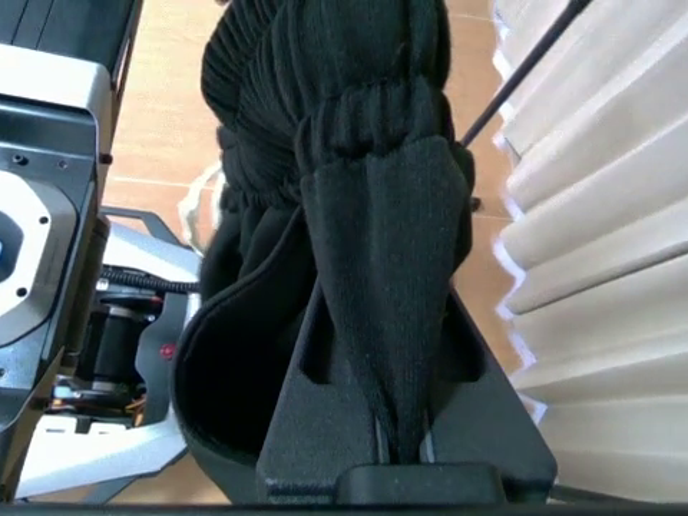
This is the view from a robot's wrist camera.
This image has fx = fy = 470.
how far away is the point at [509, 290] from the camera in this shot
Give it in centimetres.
The depth is 135.9 cm.
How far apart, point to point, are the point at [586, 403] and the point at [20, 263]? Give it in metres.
It's about 1.224 m.
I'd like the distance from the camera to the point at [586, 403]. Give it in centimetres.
It's 115.3 cm away.
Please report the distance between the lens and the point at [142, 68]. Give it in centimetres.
It's about 133.8 cm away.
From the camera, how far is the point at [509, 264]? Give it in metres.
1.385 m or so.
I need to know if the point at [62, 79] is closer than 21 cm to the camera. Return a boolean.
False
